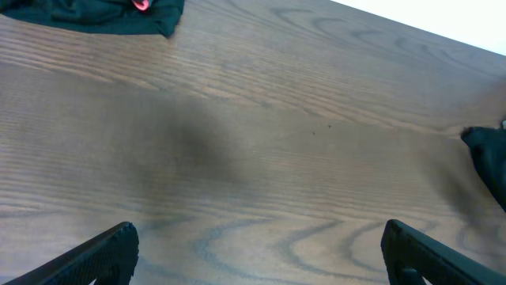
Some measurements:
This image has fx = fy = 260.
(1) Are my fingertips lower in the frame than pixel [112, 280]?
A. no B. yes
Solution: A
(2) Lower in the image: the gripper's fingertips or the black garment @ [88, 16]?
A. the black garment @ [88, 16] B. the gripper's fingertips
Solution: B
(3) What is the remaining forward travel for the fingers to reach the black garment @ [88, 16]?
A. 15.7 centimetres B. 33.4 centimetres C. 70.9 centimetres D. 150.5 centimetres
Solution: B
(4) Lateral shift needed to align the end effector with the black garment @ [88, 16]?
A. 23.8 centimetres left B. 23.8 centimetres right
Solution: A
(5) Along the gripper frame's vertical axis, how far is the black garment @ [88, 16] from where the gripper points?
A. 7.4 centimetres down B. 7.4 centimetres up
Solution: B
